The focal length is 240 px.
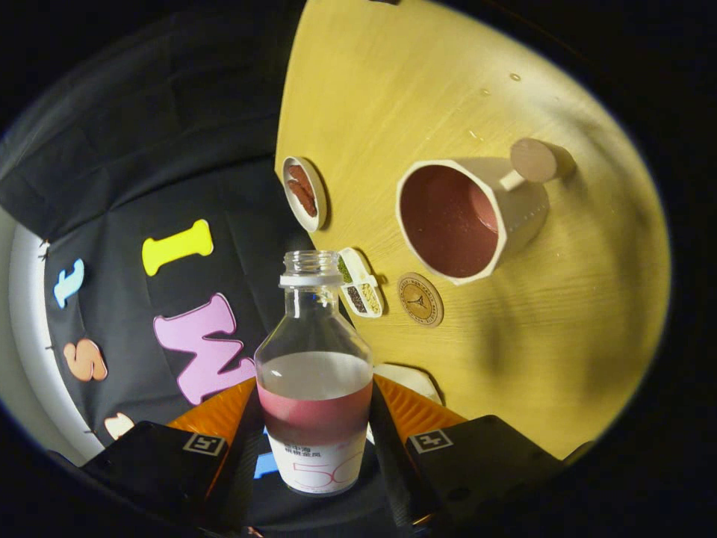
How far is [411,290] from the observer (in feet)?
1.242

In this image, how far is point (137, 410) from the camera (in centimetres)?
42.3

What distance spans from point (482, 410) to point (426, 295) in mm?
242

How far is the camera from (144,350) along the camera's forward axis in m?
0.527

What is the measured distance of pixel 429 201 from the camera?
174 millimetres

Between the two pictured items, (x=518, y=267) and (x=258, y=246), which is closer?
(x=518, y=267)

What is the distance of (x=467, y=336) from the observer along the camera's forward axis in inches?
11.92

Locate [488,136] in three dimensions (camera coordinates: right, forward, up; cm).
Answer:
(13.0, 17.6, 14.4)

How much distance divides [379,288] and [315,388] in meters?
0.375

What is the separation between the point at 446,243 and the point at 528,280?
113 mm

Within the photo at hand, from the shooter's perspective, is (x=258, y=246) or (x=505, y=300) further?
(x=258, y=246)

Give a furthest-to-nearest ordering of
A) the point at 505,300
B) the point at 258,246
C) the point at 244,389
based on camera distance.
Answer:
the point at 258,246 > the point at 505,300 > the point at 244,389

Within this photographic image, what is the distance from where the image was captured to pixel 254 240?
0.766 metres

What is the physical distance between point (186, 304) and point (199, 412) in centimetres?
72.4

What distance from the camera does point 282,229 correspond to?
808 millimetres

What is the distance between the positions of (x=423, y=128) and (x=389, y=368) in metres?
0.481

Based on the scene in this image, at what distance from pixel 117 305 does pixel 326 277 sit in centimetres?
95.4

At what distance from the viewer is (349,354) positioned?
0.105m

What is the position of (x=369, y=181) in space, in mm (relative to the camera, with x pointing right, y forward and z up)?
(22, 374, 162)

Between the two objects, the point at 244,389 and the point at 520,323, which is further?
the point at 520,323

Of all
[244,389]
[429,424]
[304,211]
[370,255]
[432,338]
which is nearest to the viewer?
[429,424]

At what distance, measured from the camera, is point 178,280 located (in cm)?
64.9

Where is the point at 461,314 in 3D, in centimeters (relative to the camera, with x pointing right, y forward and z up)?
(13.9, 30.4, -6.7)
